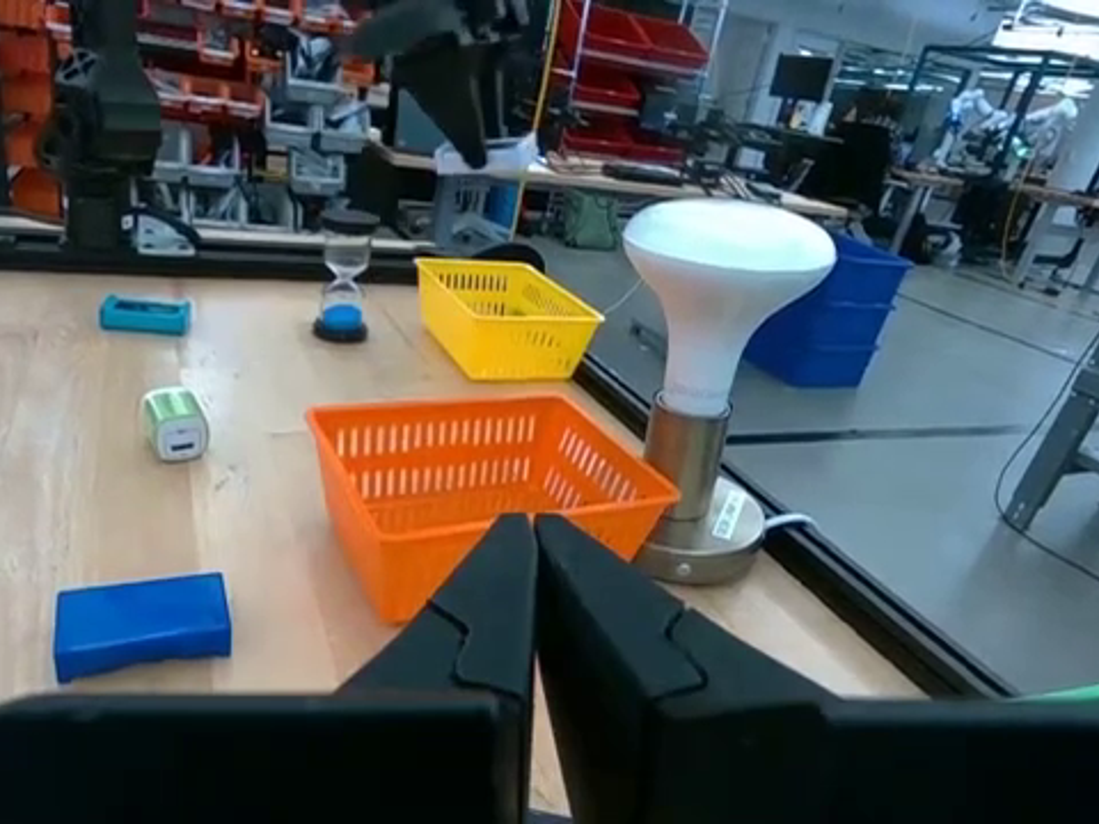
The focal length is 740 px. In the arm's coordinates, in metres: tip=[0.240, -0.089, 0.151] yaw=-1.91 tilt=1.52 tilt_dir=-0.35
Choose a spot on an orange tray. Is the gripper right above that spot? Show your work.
Orange tray: at (436, 465)
Where the gripper would land: below the image
Gap right in the image ~ -0.002 m
Gap up in the image ~ 0.262 m
Image right, in the arm's axes = (cos(yaw), sin(yaw)) = (cos(-1.91), sin(-1.91)) = (-0.333, -0.943)
Image up, in the arm's axes = (-sin(yaw), cos(yaw)) = (0.943, -0.333)
Move = gap right * image right + gap up * image up = -0.002 * (-0.333, -0.943) + 0.262 * (0.943, -0.333) = (0.248, -0.085) m
New position = tip + move = (0.240, -0.089) + (0.248, -0.085) = (0.488, -0.174) m
Length of the move = sqrt(0.248**2 + (-0.085)**2) = 0.262 m
Lined up (within 0.02 m)? 0.262 >= 0.02, so no
